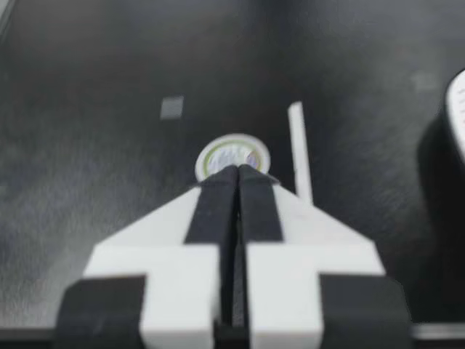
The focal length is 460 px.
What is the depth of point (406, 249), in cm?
30.1
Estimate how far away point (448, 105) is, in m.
0.329
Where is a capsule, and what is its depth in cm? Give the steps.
Location: (232, 155)
Endpoints: (197, 159), (268, 151)
Size in pixels = sqrt((268 - 197)**2 + (159 - 151)**2) = 71 px
Real size ~ 5.6 cm
Distance = focal length * real size / size in pixels = 460 * 5.6 / 71 = 36.3 cm
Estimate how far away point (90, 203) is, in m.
0.356
